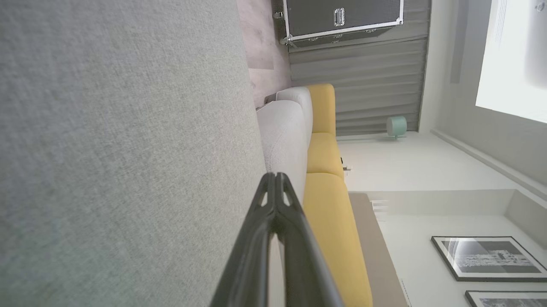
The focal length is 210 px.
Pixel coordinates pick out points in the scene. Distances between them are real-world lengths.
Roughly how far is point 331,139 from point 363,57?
161.1cm

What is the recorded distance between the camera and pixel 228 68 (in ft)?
0.900

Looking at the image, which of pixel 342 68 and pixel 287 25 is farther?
pixel 342 68

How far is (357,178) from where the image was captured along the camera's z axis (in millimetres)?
2216

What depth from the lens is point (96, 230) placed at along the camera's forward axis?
0.108 meters

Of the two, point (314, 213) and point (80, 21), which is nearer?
point (80, 21)

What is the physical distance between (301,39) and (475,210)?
2436 mm

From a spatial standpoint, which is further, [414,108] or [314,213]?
[414,108]

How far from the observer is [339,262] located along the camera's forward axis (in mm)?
904

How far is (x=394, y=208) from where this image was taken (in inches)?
77.32

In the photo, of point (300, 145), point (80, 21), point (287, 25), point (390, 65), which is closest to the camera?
point (80, 21)

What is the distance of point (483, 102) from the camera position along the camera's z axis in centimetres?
232.2

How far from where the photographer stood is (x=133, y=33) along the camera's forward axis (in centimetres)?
13.3

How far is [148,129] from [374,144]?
337.0 centimetres

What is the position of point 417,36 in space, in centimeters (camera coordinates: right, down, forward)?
(207.6, -182.1, 290.6)

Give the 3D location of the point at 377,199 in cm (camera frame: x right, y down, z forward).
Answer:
(97.9, 35.4, 195.9)

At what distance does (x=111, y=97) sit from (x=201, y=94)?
0.093 meters

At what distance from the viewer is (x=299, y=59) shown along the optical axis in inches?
129.95

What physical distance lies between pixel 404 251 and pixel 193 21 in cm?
198.1

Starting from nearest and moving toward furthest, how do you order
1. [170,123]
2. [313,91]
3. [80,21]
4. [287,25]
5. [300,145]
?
[80,21]
[170,123]
[300,145]
[287,25]
[313,91]

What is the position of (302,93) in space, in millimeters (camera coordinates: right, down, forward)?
(258, -611, 1843)

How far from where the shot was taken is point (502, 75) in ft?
7.089

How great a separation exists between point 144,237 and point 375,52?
3763mm
